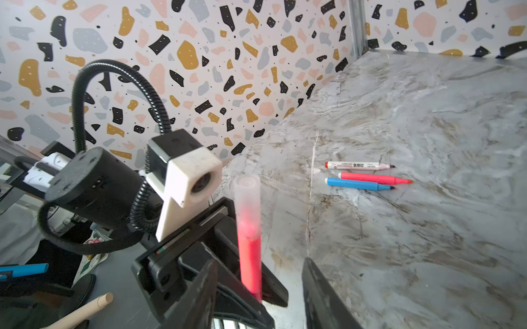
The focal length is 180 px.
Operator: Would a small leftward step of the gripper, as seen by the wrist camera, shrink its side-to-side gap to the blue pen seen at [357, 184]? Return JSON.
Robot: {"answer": "no"}
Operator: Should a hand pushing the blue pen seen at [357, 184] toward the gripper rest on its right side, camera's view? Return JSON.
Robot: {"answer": "yes"}
